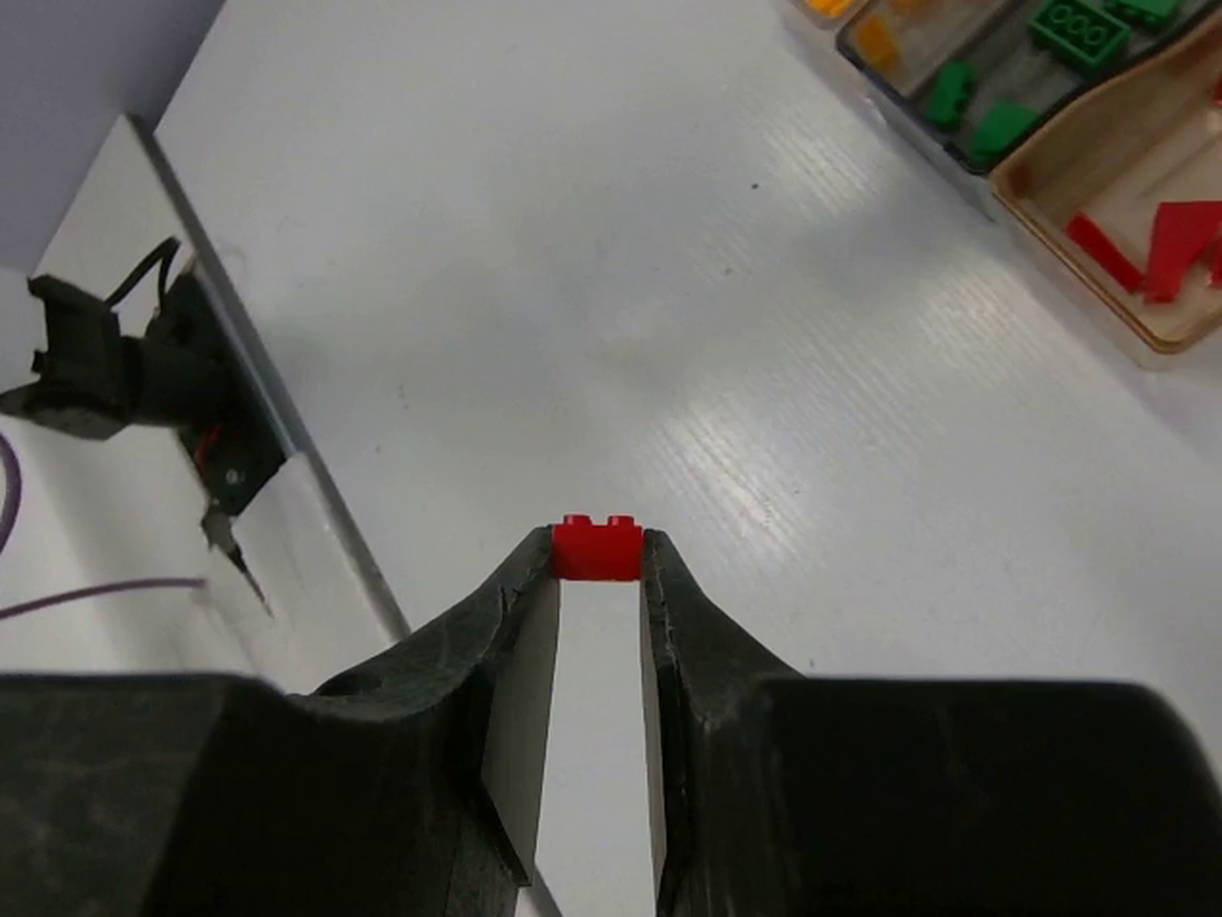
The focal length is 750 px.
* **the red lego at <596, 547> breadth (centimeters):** 1.0
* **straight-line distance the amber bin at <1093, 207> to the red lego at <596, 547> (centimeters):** 25.8
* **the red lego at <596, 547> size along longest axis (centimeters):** 1.6
